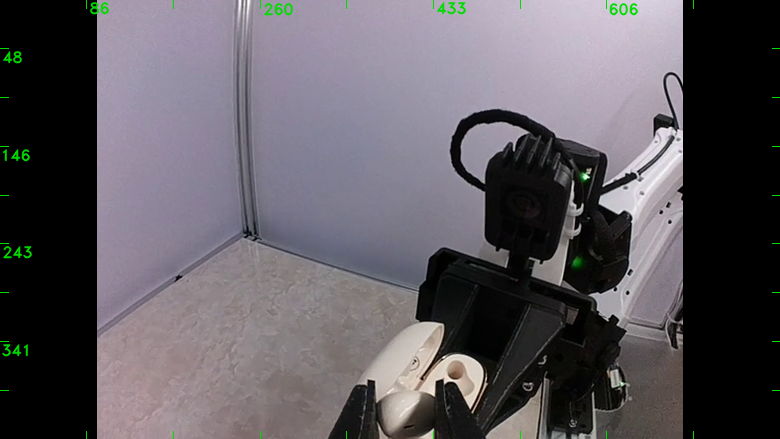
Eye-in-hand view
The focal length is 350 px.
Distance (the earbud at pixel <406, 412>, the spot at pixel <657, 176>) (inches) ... 13
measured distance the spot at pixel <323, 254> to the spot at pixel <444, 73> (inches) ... 19
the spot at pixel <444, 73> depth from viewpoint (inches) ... 22
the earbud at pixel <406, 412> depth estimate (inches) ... 3
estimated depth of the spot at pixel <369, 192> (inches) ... 28
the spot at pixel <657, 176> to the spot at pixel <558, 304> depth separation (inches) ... 5
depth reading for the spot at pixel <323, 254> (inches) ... 32
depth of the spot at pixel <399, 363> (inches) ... 4
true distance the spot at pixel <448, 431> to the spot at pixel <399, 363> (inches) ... 2
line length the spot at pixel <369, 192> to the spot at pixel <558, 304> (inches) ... 23
